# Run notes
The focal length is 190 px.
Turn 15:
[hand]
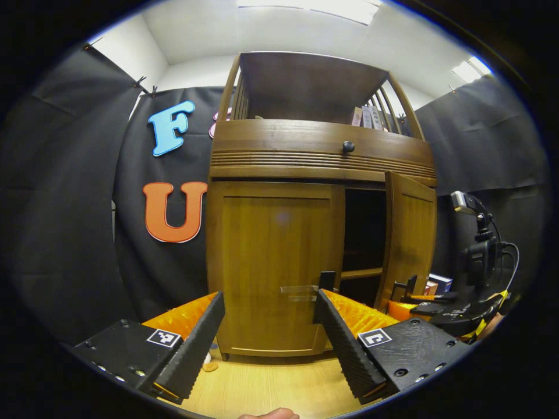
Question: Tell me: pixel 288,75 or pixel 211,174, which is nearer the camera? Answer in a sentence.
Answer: It's pixel 211,174.

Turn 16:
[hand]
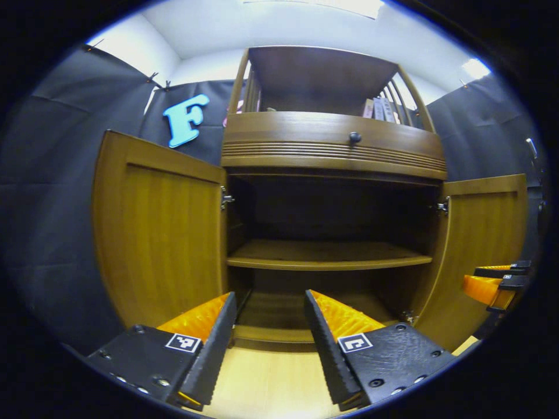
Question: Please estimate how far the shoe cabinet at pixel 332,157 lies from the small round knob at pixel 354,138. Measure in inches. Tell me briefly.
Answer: Straight line: 2.6 inches.

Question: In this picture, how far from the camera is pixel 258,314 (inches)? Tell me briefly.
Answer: Depth: 21.3 inches.

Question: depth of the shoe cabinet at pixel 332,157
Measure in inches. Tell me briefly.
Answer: About 13.2 inches from the camera.

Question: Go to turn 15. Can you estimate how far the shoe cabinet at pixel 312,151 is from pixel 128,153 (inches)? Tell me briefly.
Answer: Best guess: 31.0 inches.

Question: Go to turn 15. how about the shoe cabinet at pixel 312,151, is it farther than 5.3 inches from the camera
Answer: yep

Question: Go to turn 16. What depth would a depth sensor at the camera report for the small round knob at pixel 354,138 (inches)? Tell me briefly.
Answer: About 12.7 inches.

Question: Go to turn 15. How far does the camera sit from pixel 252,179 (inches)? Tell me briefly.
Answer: Estimated at 13.0 inches.

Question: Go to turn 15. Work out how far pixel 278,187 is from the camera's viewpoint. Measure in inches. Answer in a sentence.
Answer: The camera is 13.0 inches from pixel 278,187.

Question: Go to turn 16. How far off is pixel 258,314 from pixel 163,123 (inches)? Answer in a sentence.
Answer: That's roughly 40.9 inches.

